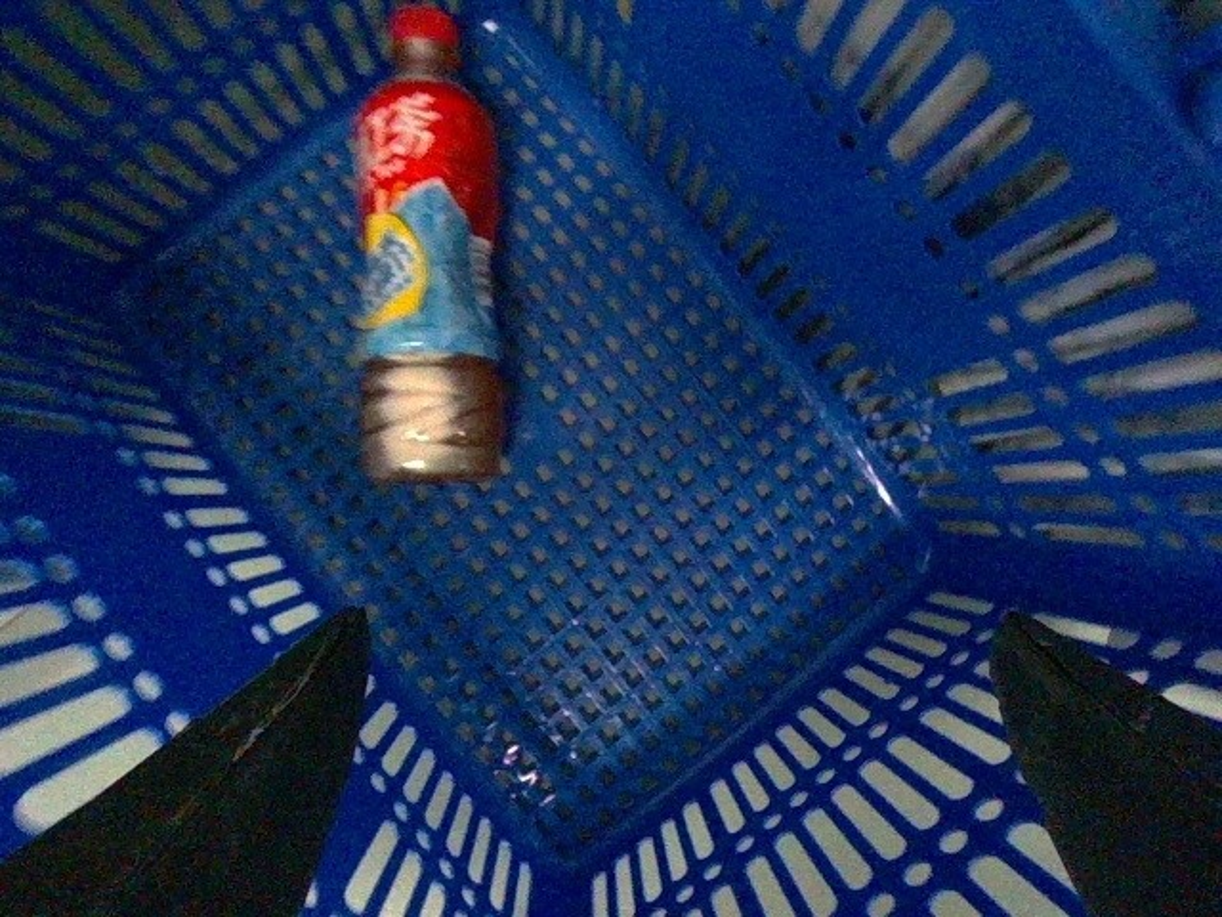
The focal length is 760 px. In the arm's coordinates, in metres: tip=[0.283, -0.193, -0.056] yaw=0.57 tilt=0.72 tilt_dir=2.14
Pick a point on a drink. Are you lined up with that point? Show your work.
Drink: at (422, 247)
Spot straight below the gripper: (622, 625)
Error right in the picture ≈ -0.088 m
Error up in the picture ≈ 0.157 m
Picture right, in the arm's axes = (cos(yaw), sin(yaw)) = (cos(0.57), sin(0.57)) = (0.842, 0.540)
Picture up, in the arm's axes = (-sin(yaw), cos(yaw)) = (-0.540, 0.842)
Move = error right × picture right + error up × picture up = -0.088 × (0.842, 0.540) + 0.157 × (-0.540, 0.842) = (-0.159, 0.085) m
Target = tip + move = (0.283, -0.193) + (-0.159, 0.085) = (0.124, -0.108) m
Distance to move = √((-0.159)² + 0.085²) = 0.180 m
Lined up (within 0.02 m)? 0.180 ≥ 0.02, so no
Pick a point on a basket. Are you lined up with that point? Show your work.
Basket: at (1070, 381)
Spot straight below the gripper: (622, 625)
Error right in the picture ≈ 0.139 m
Error up in the picture ≈ 0.080 m
Picture right, in the arm's axes = (cos(yaw), sin(yaw)) = (cos(0.57), sin(0.57)) = (0.842, 0.540)
Picture up, in the arm's axes = (-sin(yaw), cos(yaw)) = (-0.540, 0.842)
Move = error right × picture right + error up × picture up = 0.139 × (0.842, 0.540) + 0.080 × (-0.540, 0.842) = (0.074, 0.142) m
Target = tip + move = (0.283, -0.193) + (0.074, 0.142) = (0.357, -0.051) m
Distance to move = √(0.074² + 0.142²) = 0.160 m
Lined up (within 0.02 m)? 0.160 ≥ 0.02, so no
